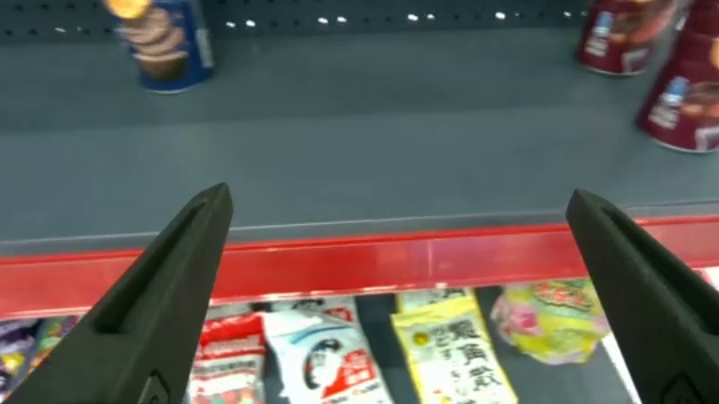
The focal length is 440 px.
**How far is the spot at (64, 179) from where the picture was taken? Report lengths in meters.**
The camera is 0.308 m from the spot at (64, 179).

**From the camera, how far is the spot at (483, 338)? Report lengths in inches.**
Maybe 24.7 in.

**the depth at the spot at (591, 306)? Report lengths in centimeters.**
The spot at (591, 306) sits about 54.3 cm away.

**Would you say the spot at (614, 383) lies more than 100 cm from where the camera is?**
no

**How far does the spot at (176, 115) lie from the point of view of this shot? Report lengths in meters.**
About 0.366 m.

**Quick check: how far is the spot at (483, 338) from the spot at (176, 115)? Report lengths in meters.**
0.501 m

